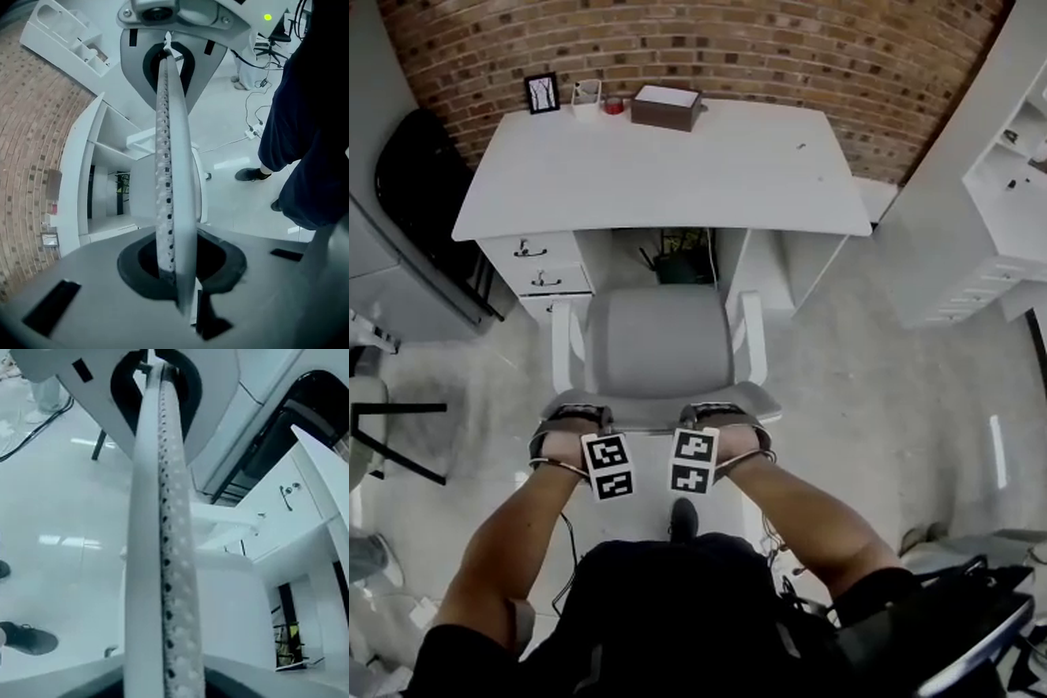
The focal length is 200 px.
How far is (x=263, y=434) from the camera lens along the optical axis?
0.887 metres

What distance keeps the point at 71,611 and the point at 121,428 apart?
80.5 cm

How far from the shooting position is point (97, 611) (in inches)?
28.81

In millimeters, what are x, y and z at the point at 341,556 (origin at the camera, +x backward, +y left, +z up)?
(-455, -461, -75)

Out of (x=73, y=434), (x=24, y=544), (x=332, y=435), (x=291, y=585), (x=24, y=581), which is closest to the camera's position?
(x=24, y=581)

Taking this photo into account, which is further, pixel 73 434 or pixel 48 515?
pixel 73 434

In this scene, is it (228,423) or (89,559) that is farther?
(228,423)

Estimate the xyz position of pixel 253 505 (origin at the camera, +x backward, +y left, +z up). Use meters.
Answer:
(-0.840, -0.341, 0.085)

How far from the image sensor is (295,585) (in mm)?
1036

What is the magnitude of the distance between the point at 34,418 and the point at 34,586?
1.226m

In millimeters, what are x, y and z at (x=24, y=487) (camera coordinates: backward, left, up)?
(-902, 789, 213)

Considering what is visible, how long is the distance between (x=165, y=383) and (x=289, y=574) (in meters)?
1.094

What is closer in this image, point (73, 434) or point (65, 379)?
point (65, 379)

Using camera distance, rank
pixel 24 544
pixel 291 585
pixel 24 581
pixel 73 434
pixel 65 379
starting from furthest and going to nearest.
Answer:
pixel 73 434, pixel 291 585, pixel 24 544, pixel 24 581, pixel 65 379

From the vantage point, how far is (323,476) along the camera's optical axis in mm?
498

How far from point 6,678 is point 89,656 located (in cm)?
35.1

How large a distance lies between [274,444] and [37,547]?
121.2 centimetres

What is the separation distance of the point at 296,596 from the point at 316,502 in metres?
0.714

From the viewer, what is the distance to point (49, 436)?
3.755 ft

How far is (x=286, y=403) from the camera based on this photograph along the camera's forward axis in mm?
770

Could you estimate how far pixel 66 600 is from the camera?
71.3 cm

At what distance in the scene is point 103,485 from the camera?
3.568 ft

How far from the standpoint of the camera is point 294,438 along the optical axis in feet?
2.890
